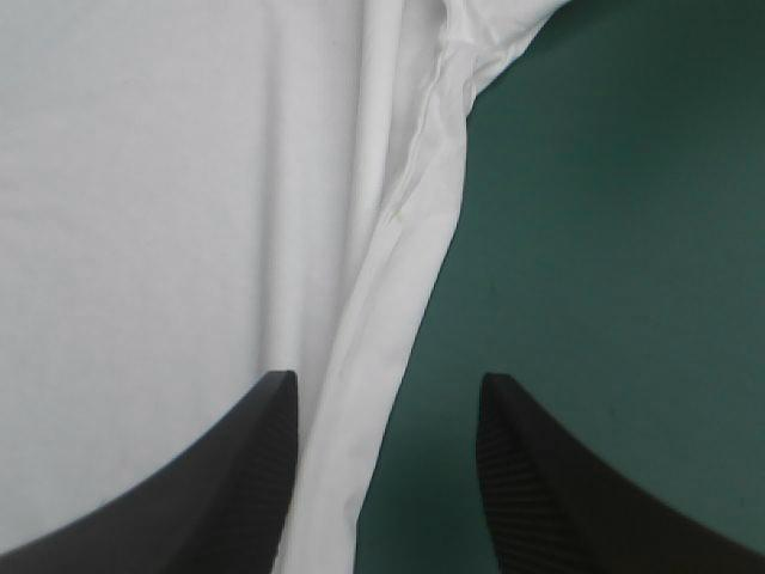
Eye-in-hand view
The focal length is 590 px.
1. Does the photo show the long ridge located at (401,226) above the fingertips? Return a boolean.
True
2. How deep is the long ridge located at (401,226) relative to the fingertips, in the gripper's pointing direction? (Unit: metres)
0.185
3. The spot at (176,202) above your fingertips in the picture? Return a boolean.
True
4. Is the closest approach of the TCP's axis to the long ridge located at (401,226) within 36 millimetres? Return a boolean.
True
